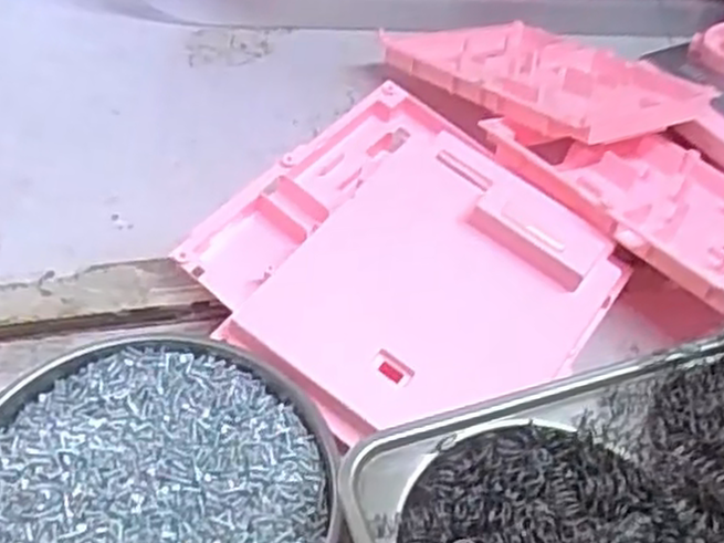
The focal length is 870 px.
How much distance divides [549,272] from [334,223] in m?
0.098

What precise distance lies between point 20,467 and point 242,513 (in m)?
0.081

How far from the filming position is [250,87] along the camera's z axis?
0.521 meters

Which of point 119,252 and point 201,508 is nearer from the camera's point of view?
point 201,508

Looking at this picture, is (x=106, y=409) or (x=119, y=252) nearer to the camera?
(x=106, y=409)

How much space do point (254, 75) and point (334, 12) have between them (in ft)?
0.265

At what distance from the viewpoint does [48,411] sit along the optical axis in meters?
0.334

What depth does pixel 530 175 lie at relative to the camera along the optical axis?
1.394 feet

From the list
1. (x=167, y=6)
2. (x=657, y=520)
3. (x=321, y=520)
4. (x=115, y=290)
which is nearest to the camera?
(x=657, y=520)

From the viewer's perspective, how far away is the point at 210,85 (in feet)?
1.702

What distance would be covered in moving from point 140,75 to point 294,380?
24.5cm

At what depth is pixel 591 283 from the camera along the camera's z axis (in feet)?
1.284

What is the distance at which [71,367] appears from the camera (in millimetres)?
345

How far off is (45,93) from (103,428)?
0.770 ft

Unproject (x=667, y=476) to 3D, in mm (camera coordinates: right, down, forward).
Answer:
(102, 68, 292)

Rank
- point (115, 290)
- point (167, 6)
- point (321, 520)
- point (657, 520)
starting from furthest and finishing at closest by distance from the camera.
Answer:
point (167, 6)
point (115, 290)
point (321, 520)
point (657, 520)

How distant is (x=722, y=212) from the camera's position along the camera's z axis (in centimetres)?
46.3

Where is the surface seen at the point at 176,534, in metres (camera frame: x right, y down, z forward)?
(-0.066, 0.094, 0.312)

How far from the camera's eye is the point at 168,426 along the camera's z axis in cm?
33.4

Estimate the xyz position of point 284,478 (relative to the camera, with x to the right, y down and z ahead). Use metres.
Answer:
(-0.029, 0.077, 0.325)

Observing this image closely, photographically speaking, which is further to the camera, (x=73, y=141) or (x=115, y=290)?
(x=73, y=141)

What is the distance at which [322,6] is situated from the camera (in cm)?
57.3

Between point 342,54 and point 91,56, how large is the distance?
157 mm
